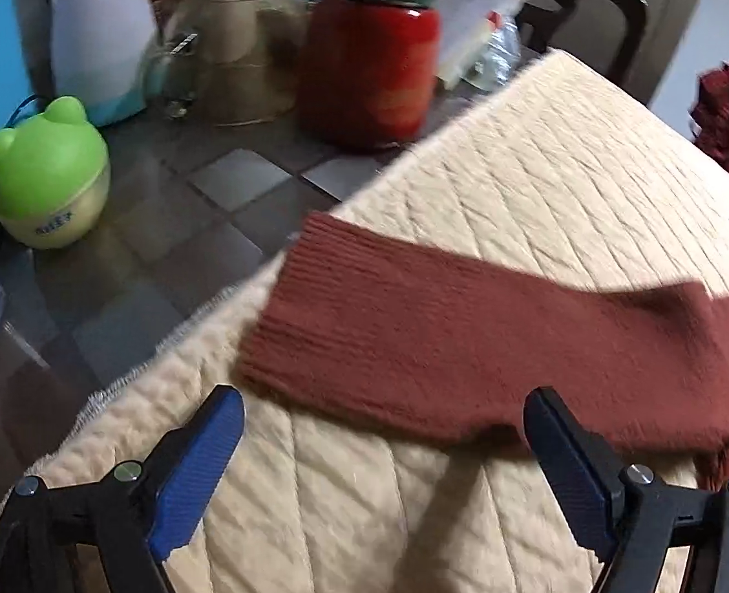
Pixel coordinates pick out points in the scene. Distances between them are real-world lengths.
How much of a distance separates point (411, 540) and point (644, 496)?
61 mm

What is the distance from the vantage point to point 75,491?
0.061 m

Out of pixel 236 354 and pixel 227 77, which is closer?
pixel 236 354

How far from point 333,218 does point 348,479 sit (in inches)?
3.65

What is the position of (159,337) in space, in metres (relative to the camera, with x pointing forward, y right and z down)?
(0.119, -0.068, 0.014)

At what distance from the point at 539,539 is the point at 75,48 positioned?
1.064ft

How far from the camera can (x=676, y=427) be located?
10.7cm

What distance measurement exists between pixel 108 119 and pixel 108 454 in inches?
7.53

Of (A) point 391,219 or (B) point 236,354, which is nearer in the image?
(B) point 236,354

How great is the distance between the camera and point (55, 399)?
98 mm

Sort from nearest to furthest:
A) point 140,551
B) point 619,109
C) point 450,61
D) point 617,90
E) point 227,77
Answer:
point 140,551
point 227,77
point 450,61
point 619,109
point 617,90

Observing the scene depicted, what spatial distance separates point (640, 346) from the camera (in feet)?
0.441

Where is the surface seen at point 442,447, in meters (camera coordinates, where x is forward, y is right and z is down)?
(0.110, 0.022, 0.044)

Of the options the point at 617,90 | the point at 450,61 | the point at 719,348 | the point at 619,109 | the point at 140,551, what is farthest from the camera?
the point at 617,90

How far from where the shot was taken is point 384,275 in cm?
13.9

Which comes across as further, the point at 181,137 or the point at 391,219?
the point at 181,137

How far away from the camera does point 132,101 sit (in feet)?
0.620

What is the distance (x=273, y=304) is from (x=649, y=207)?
0.826 feet

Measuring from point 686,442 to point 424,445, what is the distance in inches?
3.97

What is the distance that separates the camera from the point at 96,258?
13.4 cm

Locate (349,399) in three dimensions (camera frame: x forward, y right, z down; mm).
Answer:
(111, -4, 29)

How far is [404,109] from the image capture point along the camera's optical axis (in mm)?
198

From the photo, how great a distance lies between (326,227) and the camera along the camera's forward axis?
0.146 meters
